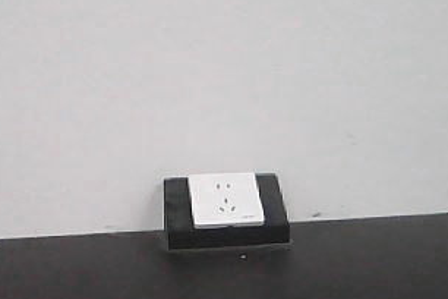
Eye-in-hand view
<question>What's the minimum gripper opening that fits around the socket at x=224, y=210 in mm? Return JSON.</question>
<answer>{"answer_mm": 85}</answer>
